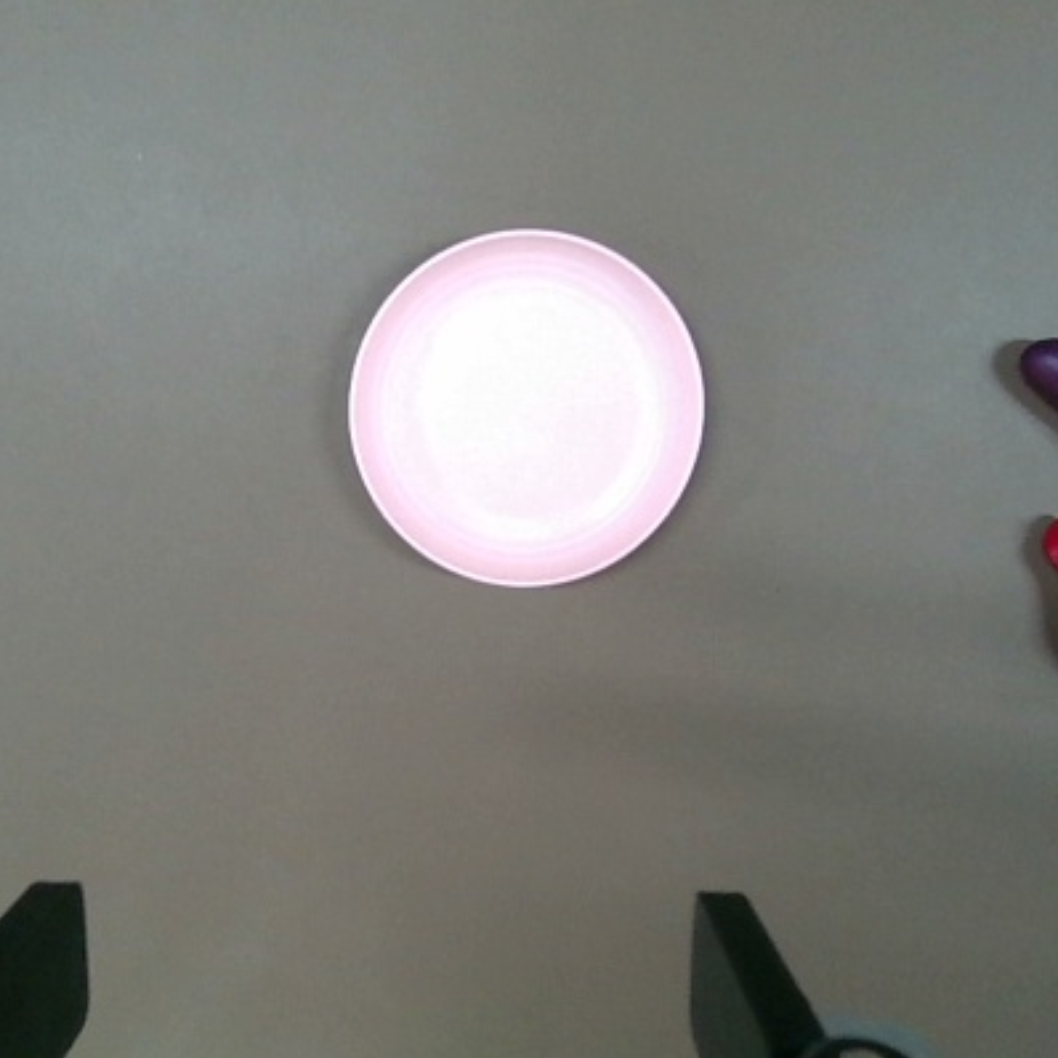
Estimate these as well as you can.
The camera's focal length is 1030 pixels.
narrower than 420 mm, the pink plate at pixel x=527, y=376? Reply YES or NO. YES
